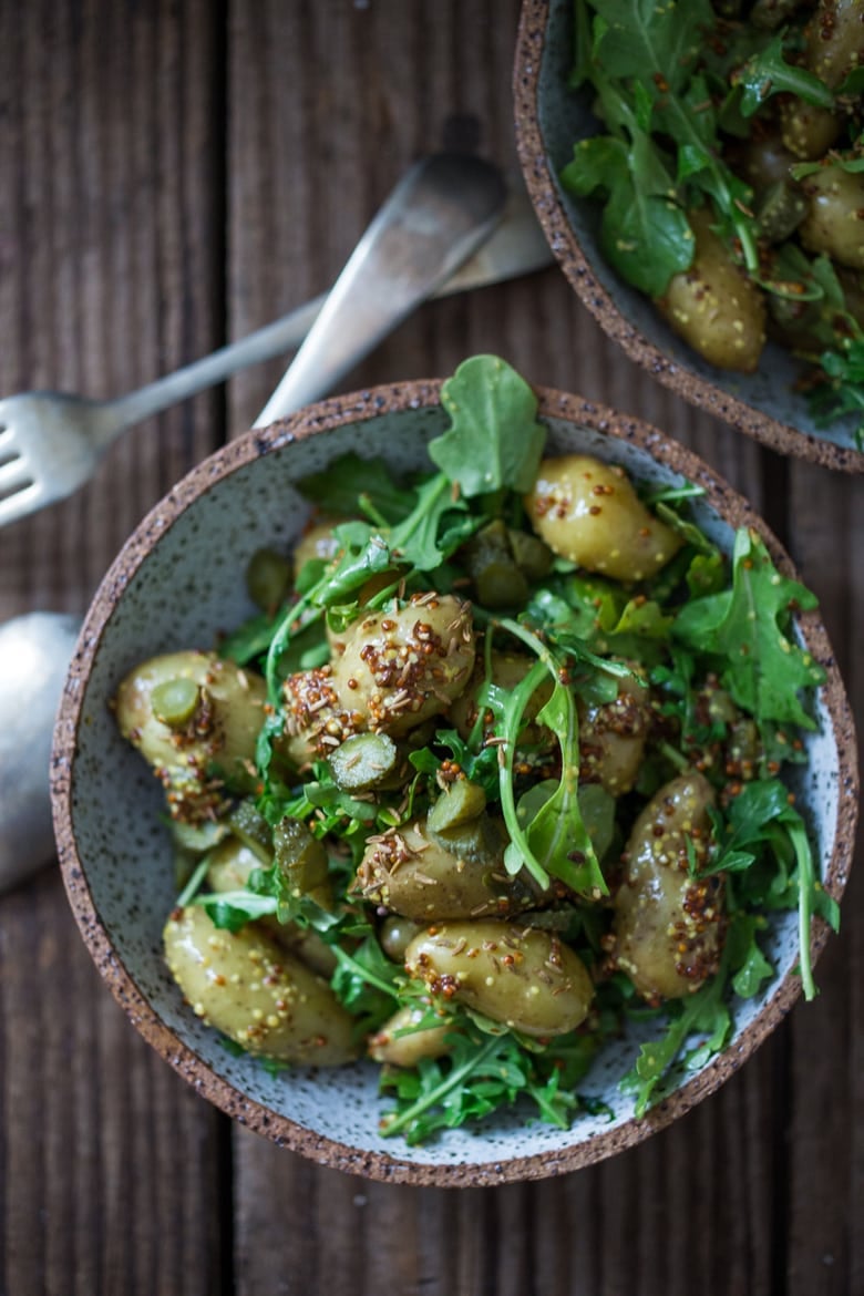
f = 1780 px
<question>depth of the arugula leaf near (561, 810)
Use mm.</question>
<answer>377</answer>
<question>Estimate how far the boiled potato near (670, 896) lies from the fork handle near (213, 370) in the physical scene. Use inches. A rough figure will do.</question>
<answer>7</answer>
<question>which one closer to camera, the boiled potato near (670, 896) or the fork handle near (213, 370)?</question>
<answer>boiled potato</answer>
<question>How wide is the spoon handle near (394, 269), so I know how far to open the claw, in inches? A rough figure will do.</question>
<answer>1</answer>
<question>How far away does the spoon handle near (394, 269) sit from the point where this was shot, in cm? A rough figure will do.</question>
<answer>46</answer>
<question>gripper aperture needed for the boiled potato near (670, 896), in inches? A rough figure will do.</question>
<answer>1</answer>
